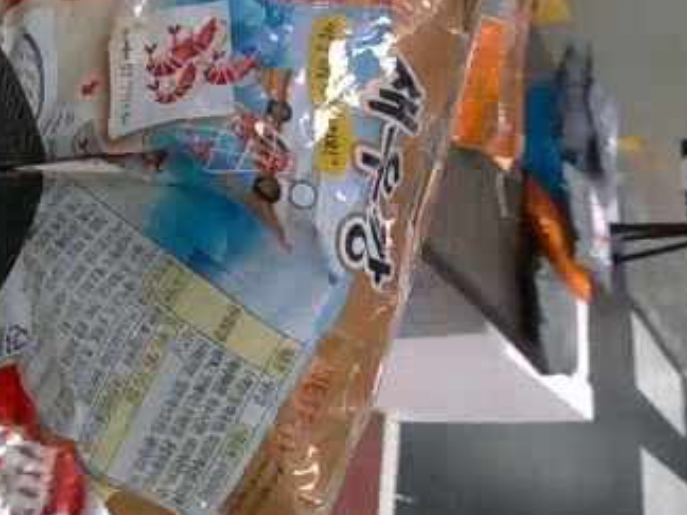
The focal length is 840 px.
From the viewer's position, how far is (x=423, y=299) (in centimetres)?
181.0

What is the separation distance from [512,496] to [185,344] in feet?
11.378

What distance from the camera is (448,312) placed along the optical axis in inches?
69.53

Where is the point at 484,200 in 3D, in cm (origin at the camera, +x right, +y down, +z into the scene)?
(22.6, -9.4, 135.2)

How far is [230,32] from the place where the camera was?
0.492 feet

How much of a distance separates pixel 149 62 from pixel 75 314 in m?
0.050

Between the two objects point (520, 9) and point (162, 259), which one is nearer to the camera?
point (162, 259)

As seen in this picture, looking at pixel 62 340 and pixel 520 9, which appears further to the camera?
pixel 520 9

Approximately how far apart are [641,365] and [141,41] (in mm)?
5569

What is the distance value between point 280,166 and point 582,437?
430.7cm

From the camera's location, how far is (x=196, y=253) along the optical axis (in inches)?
6.11

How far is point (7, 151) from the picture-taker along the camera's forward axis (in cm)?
14.5

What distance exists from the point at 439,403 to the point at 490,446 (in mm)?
1093

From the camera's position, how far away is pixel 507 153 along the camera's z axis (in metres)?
0.369

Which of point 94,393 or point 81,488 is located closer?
point 94,393

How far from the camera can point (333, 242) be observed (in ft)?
0.514

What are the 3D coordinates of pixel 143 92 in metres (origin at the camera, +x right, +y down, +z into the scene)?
(-0.037, -0.031, 0.151)

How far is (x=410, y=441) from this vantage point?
279.9 cm

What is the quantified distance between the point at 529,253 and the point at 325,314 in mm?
1395

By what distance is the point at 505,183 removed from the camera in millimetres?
1442

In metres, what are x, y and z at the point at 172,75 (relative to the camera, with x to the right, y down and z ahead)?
(-0.031, -0.034, 0.150)
